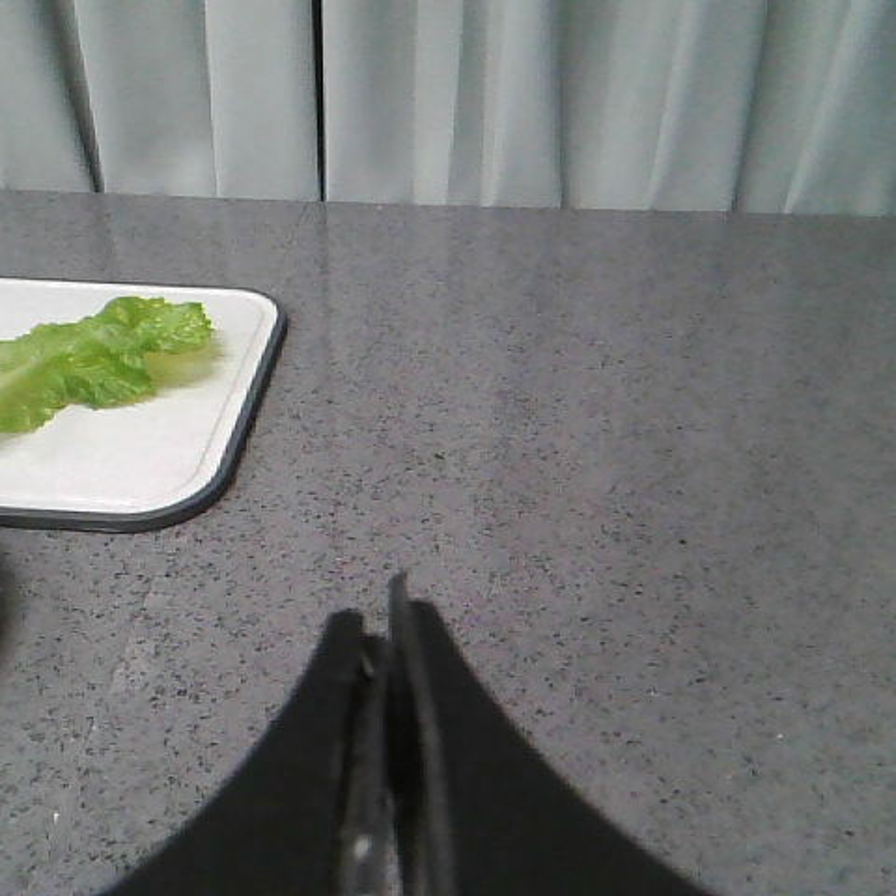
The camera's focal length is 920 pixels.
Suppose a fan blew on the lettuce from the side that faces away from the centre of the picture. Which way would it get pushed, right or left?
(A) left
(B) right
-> (B)
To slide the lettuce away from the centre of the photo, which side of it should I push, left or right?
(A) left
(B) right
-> (B)
